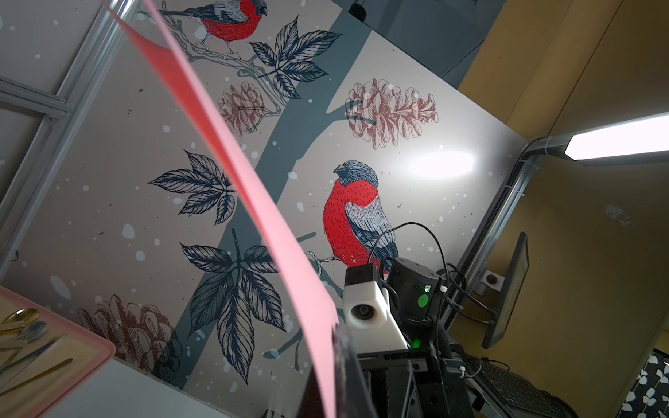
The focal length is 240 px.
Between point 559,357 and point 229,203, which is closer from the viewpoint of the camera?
point 229,203

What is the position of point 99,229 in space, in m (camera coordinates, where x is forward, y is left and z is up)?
(0.583, 0.563, -0.046)

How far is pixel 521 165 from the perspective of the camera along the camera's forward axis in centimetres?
63.5

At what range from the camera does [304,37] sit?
1.929ft

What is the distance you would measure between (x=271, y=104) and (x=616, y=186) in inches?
40.60

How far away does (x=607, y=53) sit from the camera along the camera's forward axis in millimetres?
741

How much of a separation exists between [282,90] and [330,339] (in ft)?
2.01

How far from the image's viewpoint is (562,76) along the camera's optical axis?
0.76 meters

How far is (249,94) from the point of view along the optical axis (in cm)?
58.8

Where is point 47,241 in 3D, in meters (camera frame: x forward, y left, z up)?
(0.576, 0.679, -0.073)

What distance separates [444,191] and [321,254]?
0.36 metres

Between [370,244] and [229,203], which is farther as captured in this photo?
[370,244]

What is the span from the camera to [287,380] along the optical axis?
2.157ft

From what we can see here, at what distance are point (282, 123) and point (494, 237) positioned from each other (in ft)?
1.98

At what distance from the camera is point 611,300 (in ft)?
2.52

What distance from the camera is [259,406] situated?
65.5cm

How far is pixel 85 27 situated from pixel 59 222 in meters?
0.42

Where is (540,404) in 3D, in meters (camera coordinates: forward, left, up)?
(0.586, -0.480, -0.427)

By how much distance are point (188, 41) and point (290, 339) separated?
2.393 ft

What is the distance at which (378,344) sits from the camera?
0.677 ft
